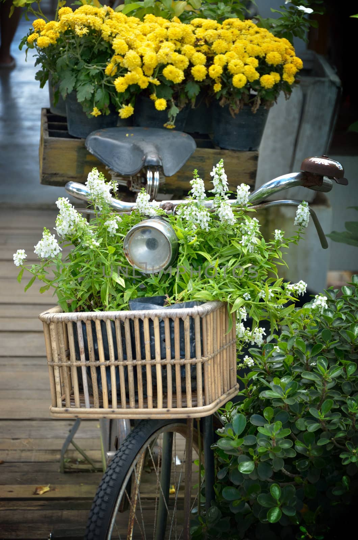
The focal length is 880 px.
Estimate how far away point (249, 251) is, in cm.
161.9
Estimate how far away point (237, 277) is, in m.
1.615
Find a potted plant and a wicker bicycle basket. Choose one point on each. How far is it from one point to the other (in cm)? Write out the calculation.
Potted plant: at (197, 262), depth ≈ 163.9 cm
Wicker bicycle basket: at (140, 361), depth ≈ 153.1 cm
Offset across the image ≈ 20.0 cm
Depth offset = 163.9 − 153.1 = 10.8 cm
Total distance = √(offset across the image² + depth offset²) = √(20.0² + 10.8²) = 22.7 cm
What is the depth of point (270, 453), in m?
1.624
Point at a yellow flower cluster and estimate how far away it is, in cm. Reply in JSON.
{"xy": [177, 52], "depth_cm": 257.1}
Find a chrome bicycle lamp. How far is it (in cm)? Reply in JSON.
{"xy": [151, 245], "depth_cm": 157.9}
